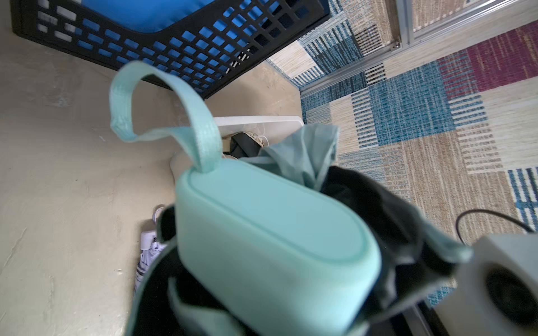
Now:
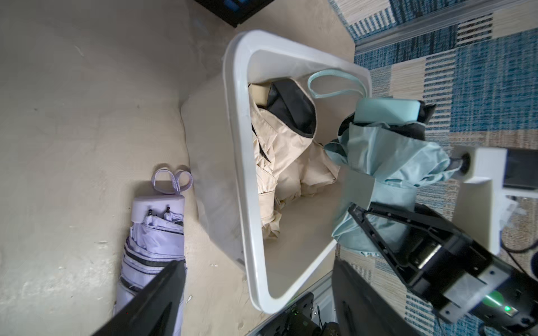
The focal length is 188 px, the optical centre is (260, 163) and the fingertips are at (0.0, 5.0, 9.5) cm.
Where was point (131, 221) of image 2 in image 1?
[140, 250]
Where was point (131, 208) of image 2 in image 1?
[140, 240]
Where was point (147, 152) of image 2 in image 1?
[148, 198]
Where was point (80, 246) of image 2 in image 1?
[105, 274]
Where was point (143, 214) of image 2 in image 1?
[150, 242]
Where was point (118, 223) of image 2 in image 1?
[130, 253]
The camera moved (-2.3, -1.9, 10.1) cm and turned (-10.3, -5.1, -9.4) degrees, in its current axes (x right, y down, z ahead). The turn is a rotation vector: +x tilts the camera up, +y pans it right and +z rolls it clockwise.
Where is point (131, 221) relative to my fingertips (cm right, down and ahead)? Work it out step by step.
In image 1: (140, 250)
Lens distortion: small, but non-square pixels can throw off triangulation
Depth ~ 20.6 cm
Right of the camera ~ -14.1 cm
Down from the camera ~ 6.0 cm
Offset = (right, down, depth) - fingertips = (-14.1, 6.0, 20.6) - (0.0, 5.0, 9.5) = (-14.1, 1.0, 11.1) cm
Between the fingers? no
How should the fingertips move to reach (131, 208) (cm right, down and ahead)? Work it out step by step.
In image 1: (140, 240)
Lens distortion: small
Corrected for the turn = (140, 240) rotated by (10.3, 5.1, 9.4) degrees = (160, 183)
Disparity in x = 160 - 131 = 29 px
Pixels from centre = 160 - 260 = -100 px
Depth = (focal length * move right - pixels from centre * move ahead) / disparity = (188 * (-2.3) - (-100) * 10.1) / 29 = (-432.4 - (-1010)) / 29 = 577.6 / 29 = 19.9 cm
Right of the camera ~ -13.6 cm
Down from the camera ~ 4.5 cm
Offset = (right, down, depth) - fingertips = (-13.6, 4.5, 19.9) - (0.0, 5.0, 9.5) = (-13.6, -0.5, 10.4) cm
Between the fingers? no
